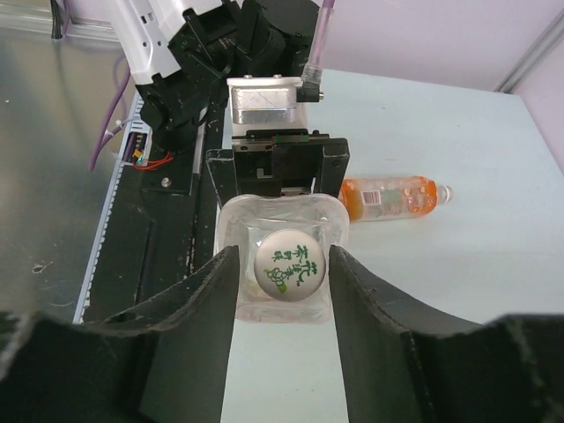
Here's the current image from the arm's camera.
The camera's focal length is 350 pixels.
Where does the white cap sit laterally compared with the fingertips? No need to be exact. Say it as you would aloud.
Right: three millimetres.
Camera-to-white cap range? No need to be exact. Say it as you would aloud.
One hundred forty-two millimetres.
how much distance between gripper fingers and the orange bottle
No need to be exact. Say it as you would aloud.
Four hundred twenty-one millimetres.
